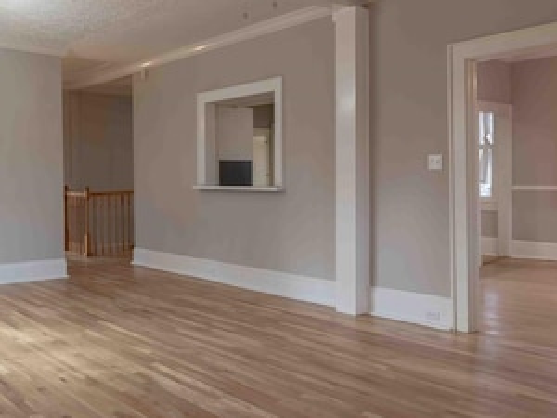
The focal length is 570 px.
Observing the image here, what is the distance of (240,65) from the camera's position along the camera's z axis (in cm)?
641

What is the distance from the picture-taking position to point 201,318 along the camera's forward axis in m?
4.88

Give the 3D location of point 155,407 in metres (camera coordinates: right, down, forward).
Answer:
(-0.65, 1.04, 2.95)

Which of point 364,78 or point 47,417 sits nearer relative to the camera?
point 47,417

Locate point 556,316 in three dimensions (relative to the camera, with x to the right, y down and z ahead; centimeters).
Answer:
(235, 92, 518)

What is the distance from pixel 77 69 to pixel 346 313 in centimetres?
590

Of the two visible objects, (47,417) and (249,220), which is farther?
(249,220)

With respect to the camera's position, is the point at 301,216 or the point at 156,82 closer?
the point at 301,216

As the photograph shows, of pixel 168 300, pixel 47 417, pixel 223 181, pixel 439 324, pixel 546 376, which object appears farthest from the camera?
pixel 223 181

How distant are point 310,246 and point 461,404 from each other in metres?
2.76

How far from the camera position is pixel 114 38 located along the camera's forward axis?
21.1 feet

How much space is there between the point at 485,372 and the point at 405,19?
9.39 feet

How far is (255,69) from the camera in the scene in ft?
20.5

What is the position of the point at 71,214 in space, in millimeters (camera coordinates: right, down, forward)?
(-3578, 95, 9518)

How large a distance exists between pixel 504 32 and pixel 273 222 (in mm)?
2847

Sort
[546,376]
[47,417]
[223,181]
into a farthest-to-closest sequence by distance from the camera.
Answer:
[223,181]
[546,376]
[47,417]

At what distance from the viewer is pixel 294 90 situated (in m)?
5.84

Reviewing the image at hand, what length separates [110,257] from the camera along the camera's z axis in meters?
8.70

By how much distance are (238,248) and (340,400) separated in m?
3.53

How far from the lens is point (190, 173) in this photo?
715 centimetres

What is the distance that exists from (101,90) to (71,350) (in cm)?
705

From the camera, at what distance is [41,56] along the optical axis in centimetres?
672

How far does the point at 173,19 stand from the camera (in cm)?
575
